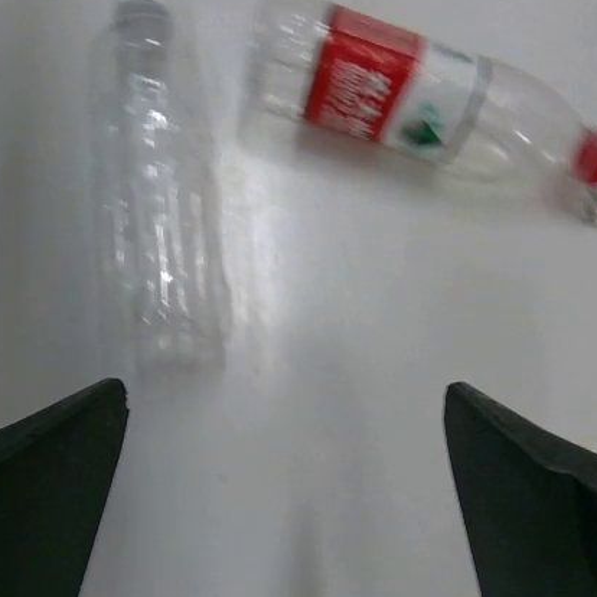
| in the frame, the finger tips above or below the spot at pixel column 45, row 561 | Above |
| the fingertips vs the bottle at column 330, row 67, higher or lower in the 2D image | Lower |
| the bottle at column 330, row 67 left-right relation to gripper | Right |
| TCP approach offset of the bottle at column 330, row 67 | 21.2 cm |
